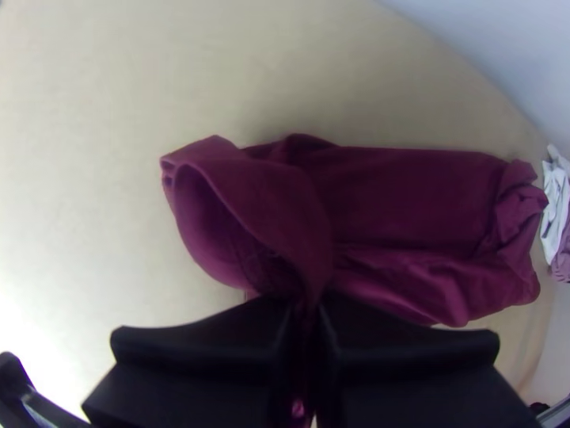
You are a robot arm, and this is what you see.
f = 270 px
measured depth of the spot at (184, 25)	18 centimeters
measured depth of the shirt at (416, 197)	23 centimeters
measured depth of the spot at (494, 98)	33 centimeters
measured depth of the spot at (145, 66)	17 centimeters
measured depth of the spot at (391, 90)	24 centimeters
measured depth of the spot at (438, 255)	23 centimeters
